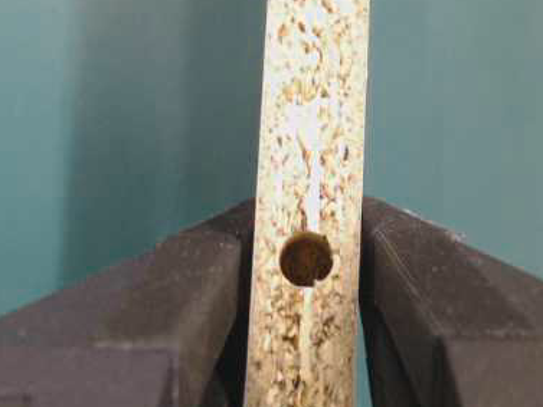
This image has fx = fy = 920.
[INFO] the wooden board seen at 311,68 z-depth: 14.4 centimetres.
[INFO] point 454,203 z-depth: 19.4 centimetres.
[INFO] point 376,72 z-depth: 19.7 centimetres.
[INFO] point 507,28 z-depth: 19.8 centimetres.
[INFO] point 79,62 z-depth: 19.4 centimetres.
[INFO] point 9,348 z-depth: 9.4 centimetres.
